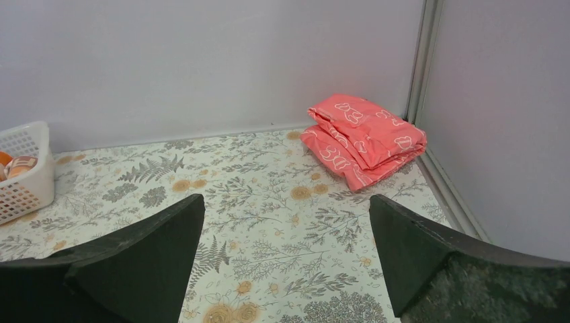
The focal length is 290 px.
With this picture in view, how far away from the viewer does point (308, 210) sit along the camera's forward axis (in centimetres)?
53.7

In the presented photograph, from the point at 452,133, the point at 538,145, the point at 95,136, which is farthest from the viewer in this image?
the point at 95,136

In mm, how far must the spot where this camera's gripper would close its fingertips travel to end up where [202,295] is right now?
357

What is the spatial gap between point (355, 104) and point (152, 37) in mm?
466

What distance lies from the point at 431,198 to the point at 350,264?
0.204 metres

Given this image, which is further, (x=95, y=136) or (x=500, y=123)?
(x=95, y=136)

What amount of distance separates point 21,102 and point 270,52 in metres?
0.635

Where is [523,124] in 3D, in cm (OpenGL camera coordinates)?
(33.1, 5.8, -40.3)

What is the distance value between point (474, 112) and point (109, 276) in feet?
1.929

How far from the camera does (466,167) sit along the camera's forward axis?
54.6 cm

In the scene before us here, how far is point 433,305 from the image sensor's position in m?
0.085

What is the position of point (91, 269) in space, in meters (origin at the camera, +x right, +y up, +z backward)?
(-0.044, -0.023, -0.065)

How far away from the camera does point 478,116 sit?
1.645 feet

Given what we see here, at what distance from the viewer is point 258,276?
446 mm

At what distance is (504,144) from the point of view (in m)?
0.443

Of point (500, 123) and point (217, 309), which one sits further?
point (500, 123)

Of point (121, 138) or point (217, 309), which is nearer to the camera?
point (217, 309)

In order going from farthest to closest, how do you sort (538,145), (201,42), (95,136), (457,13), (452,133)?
(95,136)
(201,42)
(452,133)
(457,13)
(538,145)

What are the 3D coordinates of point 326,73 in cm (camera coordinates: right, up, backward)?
(9.2, 21.8, -68.9)

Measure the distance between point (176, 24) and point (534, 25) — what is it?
2.025 ft

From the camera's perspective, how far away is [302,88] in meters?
0.712

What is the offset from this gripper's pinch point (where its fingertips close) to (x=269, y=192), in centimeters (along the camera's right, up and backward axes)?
(-3.6, -3.8, -43.4)

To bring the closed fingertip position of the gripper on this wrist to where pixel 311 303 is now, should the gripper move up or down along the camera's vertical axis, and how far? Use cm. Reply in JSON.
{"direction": "down", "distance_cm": 17.6}

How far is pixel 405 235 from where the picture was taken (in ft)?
0.340

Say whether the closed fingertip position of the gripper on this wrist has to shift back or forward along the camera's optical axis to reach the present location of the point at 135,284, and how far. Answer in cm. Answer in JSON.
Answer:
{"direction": "back", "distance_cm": 6.6}

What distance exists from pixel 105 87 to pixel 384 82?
0.676 m

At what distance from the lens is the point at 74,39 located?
2.065ft
